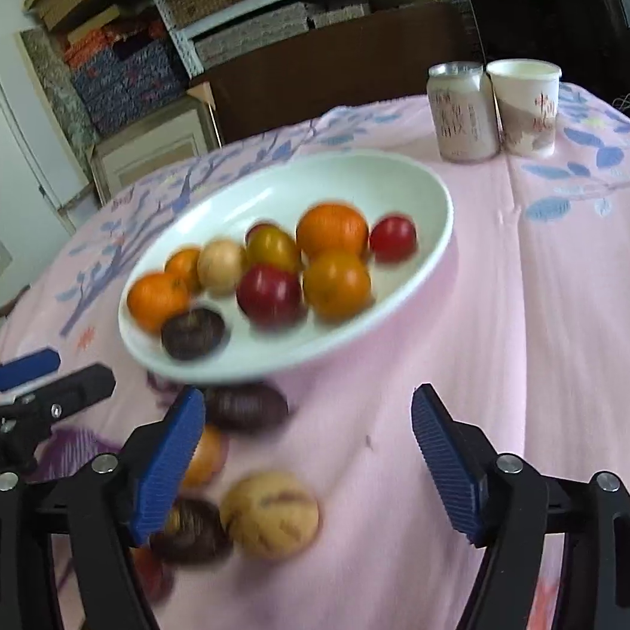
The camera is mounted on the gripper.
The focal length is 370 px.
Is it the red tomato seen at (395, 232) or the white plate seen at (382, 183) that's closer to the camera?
the red tomato
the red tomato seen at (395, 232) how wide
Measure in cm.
2.9 cm
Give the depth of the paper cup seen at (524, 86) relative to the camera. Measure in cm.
23.4 cm
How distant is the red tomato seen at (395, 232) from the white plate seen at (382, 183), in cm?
9.5 cm
